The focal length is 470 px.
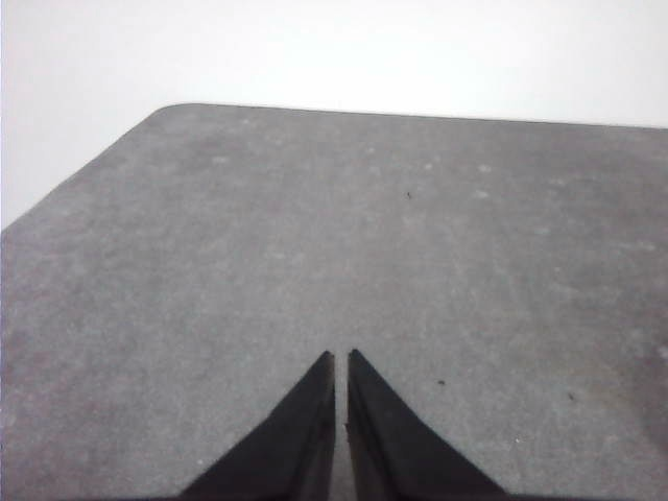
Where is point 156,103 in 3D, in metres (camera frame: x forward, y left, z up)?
(0.714, 0.279, 0.221)

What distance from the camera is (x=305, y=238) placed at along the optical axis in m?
0.40

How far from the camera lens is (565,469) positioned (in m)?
0.23

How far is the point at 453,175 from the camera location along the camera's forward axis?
0.53 m

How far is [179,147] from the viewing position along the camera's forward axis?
22.16 inches

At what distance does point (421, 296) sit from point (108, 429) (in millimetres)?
210

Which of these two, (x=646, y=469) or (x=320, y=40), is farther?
(x=320, y=40)

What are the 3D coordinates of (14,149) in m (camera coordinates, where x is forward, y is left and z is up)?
(0.735, 0.507, 0.157)

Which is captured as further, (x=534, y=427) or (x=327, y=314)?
(x=327, y=314)

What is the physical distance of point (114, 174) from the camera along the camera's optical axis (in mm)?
493

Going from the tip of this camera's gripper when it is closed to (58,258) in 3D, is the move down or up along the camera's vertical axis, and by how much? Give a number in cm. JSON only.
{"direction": "up", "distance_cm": 2.4}

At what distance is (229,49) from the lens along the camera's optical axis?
0.68 m

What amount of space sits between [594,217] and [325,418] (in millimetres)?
441

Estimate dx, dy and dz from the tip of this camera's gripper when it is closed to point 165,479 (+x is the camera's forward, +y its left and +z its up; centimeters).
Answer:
(9.5, 8.2, -7.5)

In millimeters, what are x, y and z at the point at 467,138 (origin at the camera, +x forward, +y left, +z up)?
(636, -167, 151)

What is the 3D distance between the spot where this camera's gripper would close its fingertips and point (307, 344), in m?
0.17

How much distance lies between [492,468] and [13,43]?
0.79 metres

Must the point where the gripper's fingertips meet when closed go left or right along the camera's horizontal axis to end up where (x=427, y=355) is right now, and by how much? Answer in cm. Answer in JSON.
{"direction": "right", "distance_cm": 5.2}

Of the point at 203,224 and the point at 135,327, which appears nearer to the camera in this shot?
the point at 135,327

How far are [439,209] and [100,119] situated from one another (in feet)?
1.81

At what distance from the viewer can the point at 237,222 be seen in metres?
0.42

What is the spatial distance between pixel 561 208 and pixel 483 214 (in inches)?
3.31

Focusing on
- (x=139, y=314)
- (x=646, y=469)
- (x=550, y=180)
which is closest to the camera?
(x=646, y=469)

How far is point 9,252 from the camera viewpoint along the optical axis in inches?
14.47

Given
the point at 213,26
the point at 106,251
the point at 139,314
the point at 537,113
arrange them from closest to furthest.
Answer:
the point at 139,314
the point at 106,251
the point at 213,26
the point at 537,113

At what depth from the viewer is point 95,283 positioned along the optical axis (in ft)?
1.11
